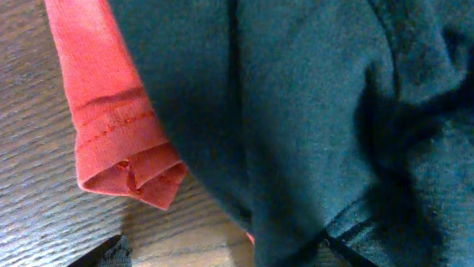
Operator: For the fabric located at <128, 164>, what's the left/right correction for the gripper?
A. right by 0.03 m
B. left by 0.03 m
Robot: B. left by 0.03 m
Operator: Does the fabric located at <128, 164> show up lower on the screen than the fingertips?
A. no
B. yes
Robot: A. no
